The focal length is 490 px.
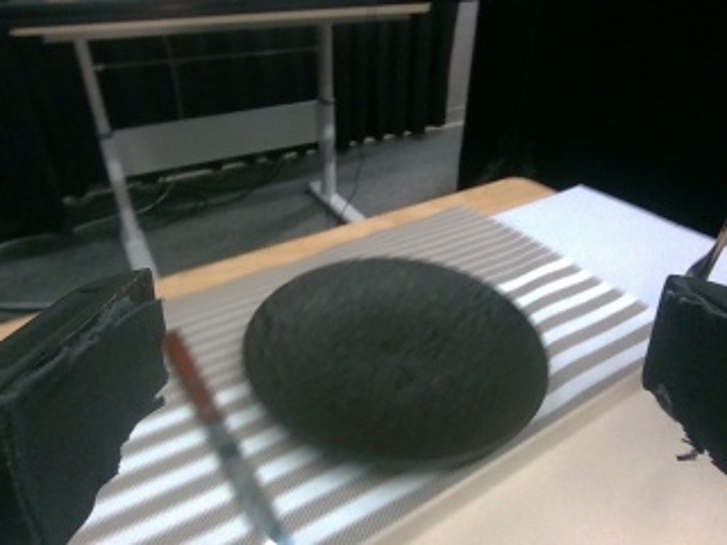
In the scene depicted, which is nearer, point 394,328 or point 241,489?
point 241,489

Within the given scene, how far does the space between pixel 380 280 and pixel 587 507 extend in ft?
0.71

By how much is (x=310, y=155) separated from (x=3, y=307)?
1423mm

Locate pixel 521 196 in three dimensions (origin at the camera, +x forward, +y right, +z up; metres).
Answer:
(0.644, 0.205, 0.099)

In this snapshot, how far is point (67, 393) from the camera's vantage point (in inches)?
2.52

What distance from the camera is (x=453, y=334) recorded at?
36.8 cm

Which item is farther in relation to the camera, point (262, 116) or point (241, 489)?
point (262, 116)

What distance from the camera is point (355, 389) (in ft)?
1.05

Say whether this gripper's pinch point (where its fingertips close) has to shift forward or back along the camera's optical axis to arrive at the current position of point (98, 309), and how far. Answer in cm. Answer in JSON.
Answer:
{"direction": "back", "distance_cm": 3.9}

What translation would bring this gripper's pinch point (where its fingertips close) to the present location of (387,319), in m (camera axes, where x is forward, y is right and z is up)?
(0.269, 0.010, -0.029)

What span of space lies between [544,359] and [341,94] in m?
2.15

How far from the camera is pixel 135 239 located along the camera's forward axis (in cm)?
163.2

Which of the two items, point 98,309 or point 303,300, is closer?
point 98,309

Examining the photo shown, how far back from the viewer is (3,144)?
136.6cm

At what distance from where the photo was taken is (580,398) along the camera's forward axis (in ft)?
1.08

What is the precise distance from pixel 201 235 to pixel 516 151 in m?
1.10

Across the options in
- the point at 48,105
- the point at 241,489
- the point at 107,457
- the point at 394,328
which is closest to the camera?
the point at 107,457

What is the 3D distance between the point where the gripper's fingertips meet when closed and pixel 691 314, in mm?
55

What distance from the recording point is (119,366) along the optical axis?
0.08 m

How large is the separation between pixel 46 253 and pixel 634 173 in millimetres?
1772

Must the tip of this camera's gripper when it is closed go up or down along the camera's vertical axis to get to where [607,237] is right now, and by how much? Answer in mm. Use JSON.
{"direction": "up", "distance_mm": 44}

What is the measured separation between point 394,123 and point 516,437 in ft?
7.85

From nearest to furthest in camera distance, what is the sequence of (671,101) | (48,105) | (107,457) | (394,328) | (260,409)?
(107,457) < (260,409) < (394,328) < (671,101) < (48,105)

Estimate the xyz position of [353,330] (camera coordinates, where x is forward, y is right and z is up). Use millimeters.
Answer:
(370, -8, -43)

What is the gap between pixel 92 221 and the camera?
1818 mm

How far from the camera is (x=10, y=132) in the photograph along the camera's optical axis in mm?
1338

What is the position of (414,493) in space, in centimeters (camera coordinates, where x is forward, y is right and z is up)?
(27.0, 2.8, -12.2)
